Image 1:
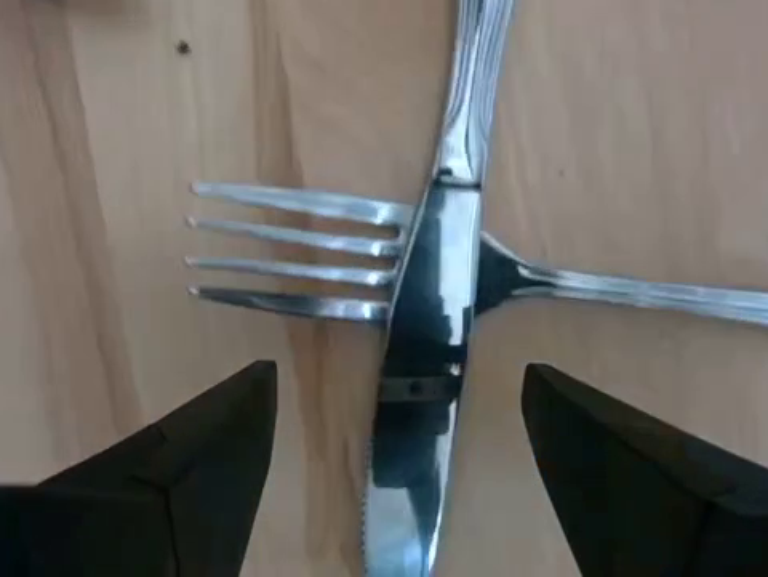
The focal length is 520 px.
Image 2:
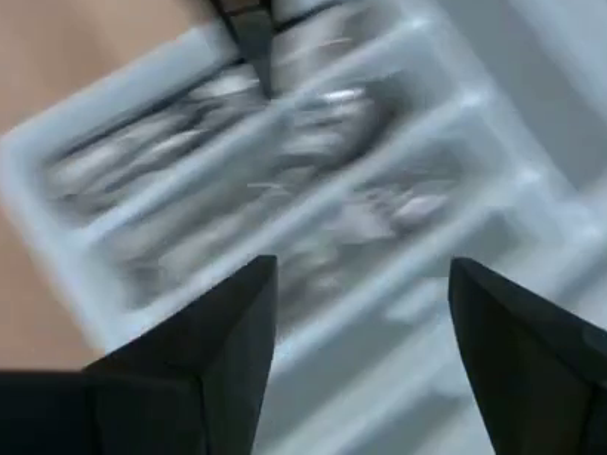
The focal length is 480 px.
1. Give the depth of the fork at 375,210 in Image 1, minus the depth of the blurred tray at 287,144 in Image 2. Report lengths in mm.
-175 mm
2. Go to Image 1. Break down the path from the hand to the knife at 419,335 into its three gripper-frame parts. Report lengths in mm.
4 mm right; 5 mm up; 11 mm forward
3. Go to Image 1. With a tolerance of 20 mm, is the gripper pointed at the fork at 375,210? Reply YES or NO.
NO
